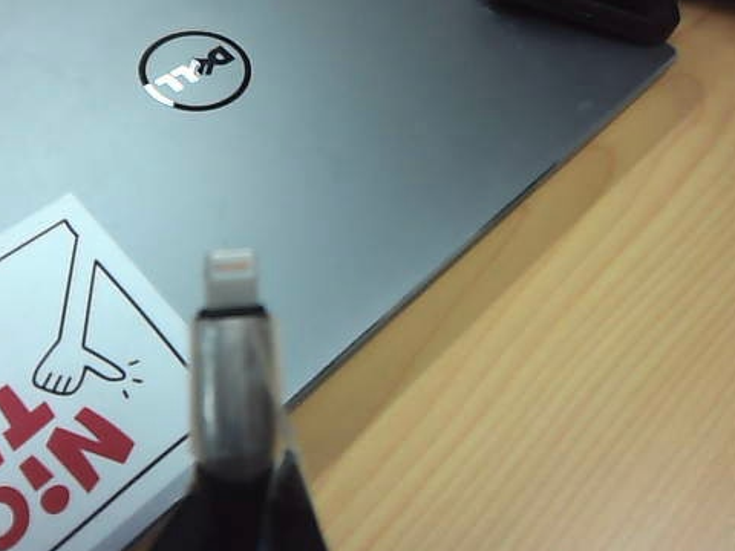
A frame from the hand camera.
[request] find the forward offset of the white sticker from the fingertips along the gripper's pointing direction
In centimeters, please.
[reply] Estimated 6.7 cm.
[request] Tell me the gap between the fingertips and the silver laptop. In centimeters, please.
[reply] Something like 19.7 cm.
[request] Relative to the hand, does the white sticker fall on the left or right?
[reply] Left!
